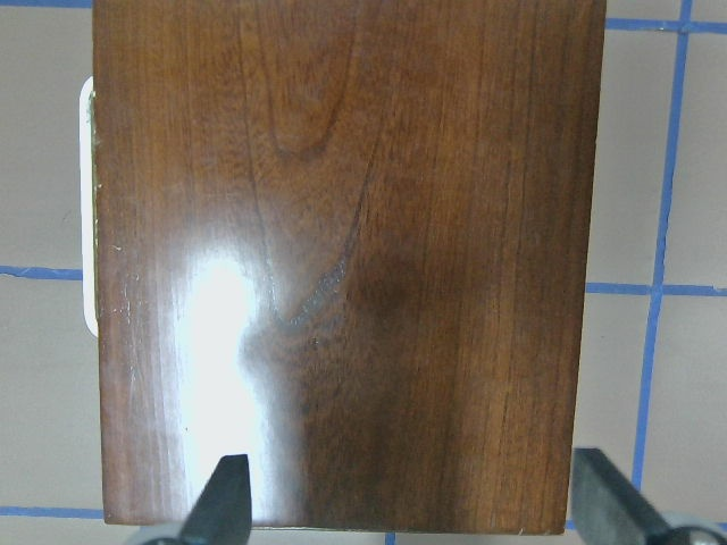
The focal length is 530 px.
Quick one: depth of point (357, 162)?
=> About 271mm from the camera.
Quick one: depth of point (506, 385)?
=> About 286mm from the camera.
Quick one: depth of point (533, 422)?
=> About 289mm from the camera.
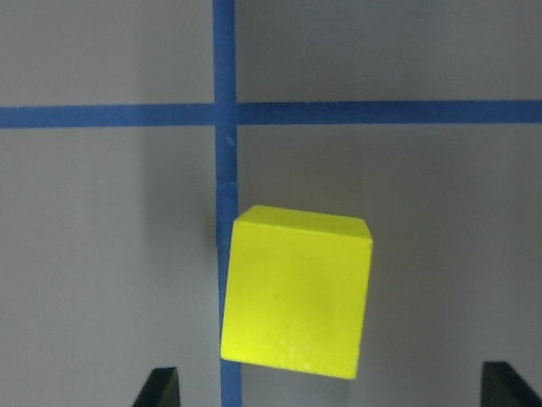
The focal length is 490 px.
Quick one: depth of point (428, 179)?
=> About 212mm from the camera.
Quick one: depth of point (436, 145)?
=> About 211mm from the camera.
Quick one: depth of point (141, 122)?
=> About 223mm from the camera.
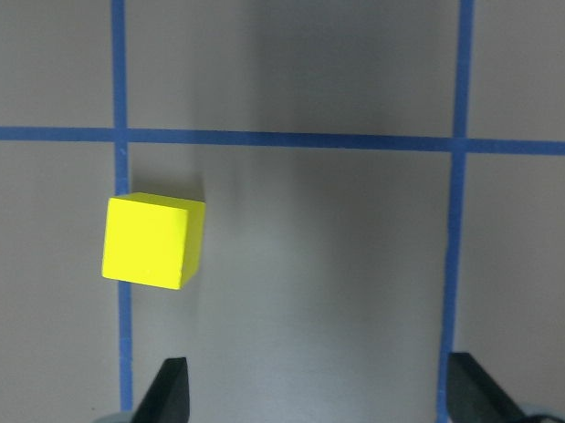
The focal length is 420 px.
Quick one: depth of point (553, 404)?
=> About 311mm from the camera.
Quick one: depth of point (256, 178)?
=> About 303mm from the camera.
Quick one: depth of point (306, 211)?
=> About 304mm from the camera.
